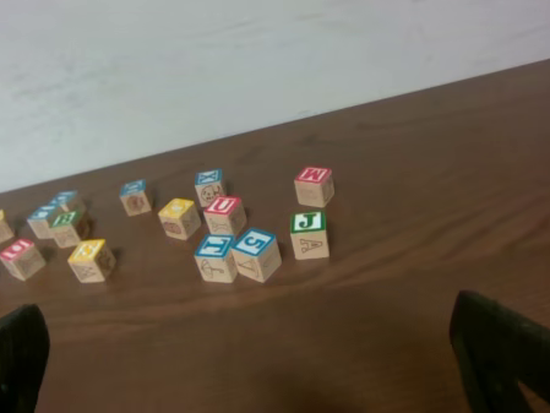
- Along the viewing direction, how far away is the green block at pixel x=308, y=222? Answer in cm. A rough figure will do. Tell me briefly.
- I'd say 35 cm.
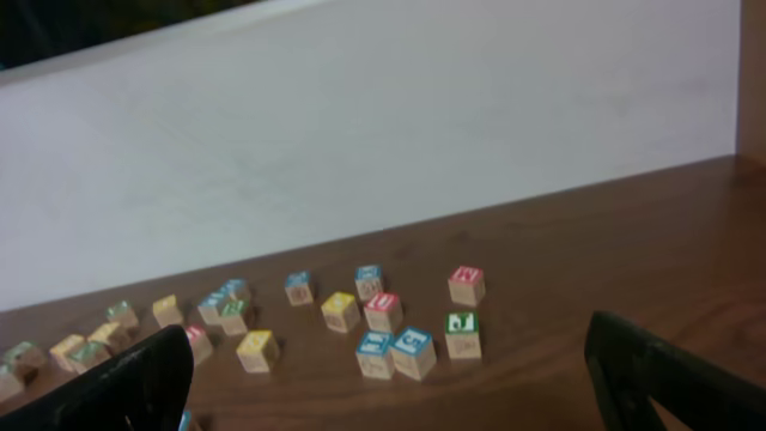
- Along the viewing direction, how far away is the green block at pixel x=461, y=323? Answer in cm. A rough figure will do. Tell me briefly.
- I'd say 37 cm.
